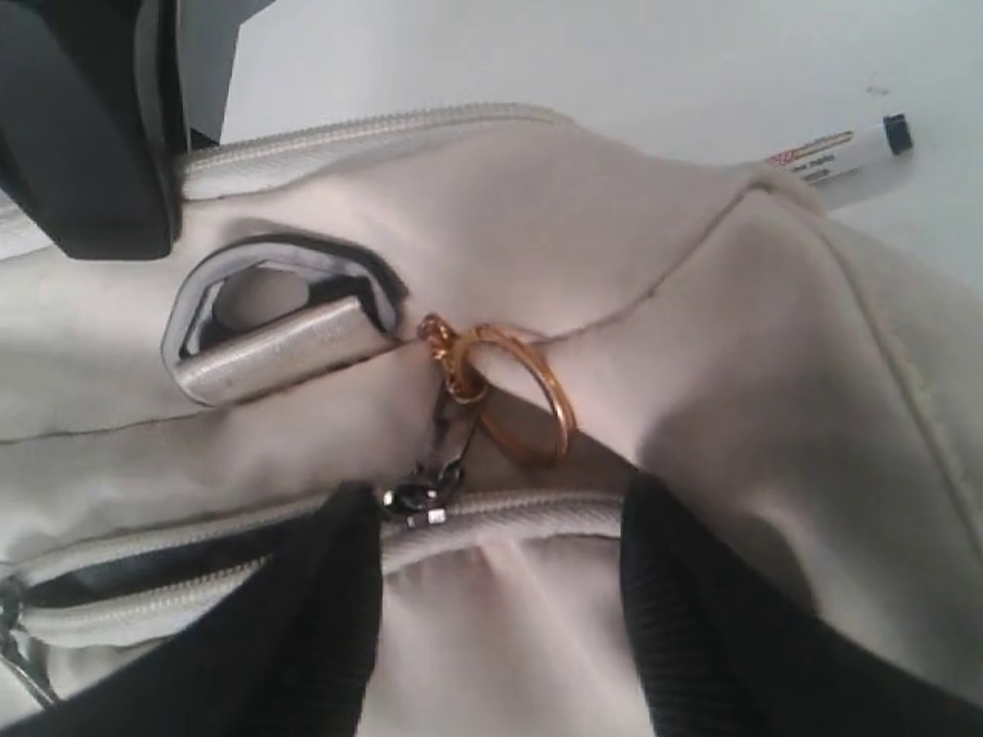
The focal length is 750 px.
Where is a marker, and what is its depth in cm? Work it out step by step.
Location: (827, 157)
Edge pixels: (834, 134), (848, 171)
Span in the image = √((848 − 834)² + (171 − 134)²) = 40 px
Actual span ≈ 1.4 cm
Distance = focal length × actual span ÷ span in the image = 750 × 1.4 ÷ 40 = 26.2 cm
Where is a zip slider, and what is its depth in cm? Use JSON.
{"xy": [418, 499], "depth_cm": 13.6}
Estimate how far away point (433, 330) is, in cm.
15.8
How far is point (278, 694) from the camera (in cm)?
6.9
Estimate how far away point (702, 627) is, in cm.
8.0
